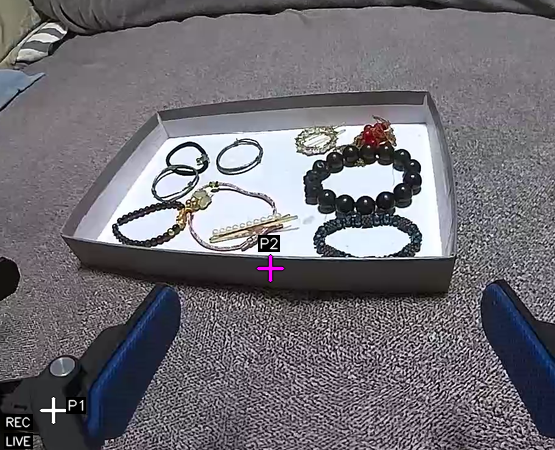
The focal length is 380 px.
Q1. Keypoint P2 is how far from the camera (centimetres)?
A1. 22.3 centimetres

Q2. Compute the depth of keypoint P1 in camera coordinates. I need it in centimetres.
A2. 5.9 centimetres

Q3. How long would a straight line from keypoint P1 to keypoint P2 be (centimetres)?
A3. 17.0 centimetres

